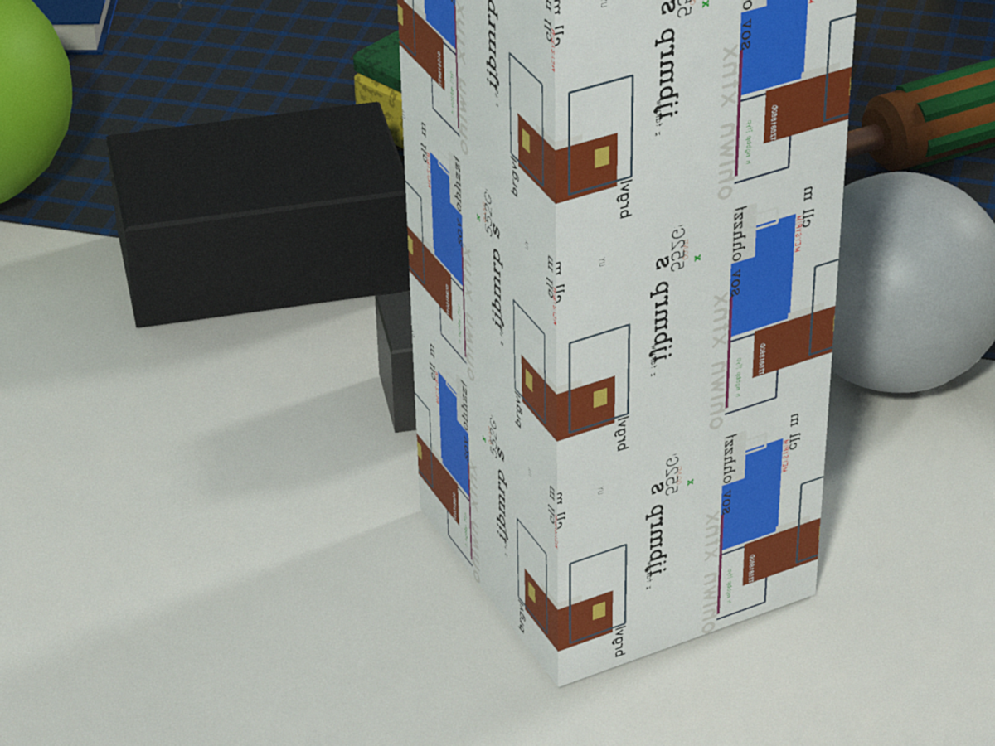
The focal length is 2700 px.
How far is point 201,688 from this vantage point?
620 millimetres

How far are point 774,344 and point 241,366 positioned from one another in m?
0.184

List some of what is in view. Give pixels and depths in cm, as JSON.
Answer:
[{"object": "block", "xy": [259, 213], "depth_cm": 72.1}]

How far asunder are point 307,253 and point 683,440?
0.174m

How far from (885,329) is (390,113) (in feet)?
0.636

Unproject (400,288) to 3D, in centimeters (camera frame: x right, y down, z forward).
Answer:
(-2.7, -2.3, 74.5)

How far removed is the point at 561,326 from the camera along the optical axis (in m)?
0.558

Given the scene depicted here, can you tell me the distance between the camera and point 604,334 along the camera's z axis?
0.565 metres

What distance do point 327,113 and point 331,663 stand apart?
0.195m

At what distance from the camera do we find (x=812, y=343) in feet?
1.951

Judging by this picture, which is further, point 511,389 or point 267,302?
point 267,302

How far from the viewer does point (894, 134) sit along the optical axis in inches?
30.62

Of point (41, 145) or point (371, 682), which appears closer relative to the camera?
point (371, 682)

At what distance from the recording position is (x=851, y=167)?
0.795 meters

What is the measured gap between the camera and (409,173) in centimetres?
61.0

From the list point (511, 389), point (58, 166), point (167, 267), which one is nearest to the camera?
point (511, 389)

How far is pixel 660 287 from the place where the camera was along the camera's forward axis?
56.5cm

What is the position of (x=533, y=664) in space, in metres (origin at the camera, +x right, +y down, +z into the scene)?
(0.008, 0.067, 0.624)
